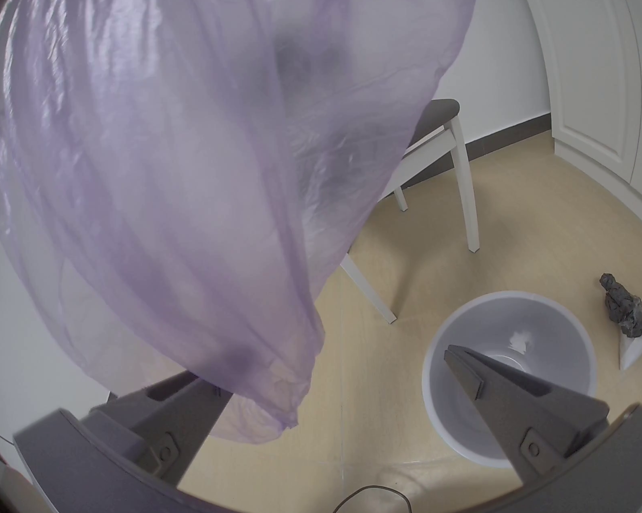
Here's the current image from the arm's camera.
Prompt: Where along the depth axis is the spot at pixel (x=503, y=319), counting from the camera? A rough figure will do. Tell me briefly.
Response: The depth of the spot at pixel (x=503, y=319) is 25 cm.

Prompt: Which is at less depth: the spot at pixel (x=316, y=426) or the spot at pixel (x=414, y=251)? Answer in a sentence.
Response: From the camera's viewpoint, the closer of the spot at pixel (x=316, y=426) and the spot at pixel (x=414, y=251) is the spot at pixel (x=316, y=426).

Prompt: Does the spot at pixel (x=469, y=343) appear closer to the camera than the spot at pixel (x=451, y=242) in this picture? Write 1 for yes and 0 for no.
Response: 1

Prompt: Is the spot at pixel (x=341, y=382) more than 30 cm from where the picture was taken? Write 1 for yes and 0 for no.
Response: 1

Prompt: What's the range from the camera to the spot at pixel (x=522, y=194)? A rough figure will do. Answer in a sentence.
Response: By my estimate, the spot at pixel (x=522, y=194) is 51 cm from the camera.

